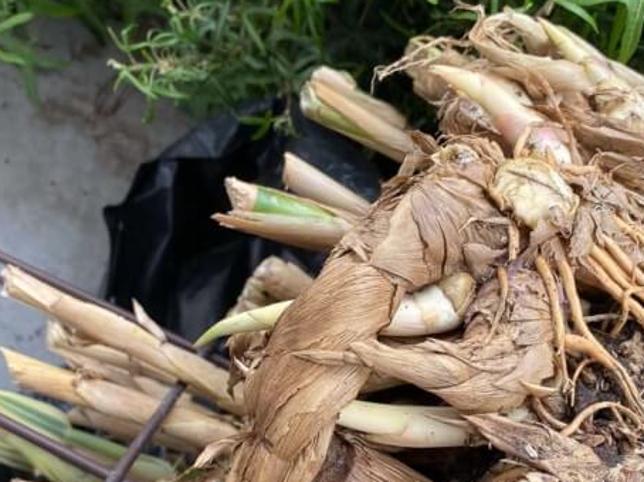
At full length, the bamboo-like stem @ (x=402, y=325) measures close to 11.3 centimetres.
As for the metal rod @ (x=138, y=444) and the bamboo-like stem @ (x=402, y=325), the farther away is the metal rod.
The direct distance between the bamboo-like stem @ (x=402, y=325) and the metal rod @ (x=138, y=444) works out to 20.1 centimetres.
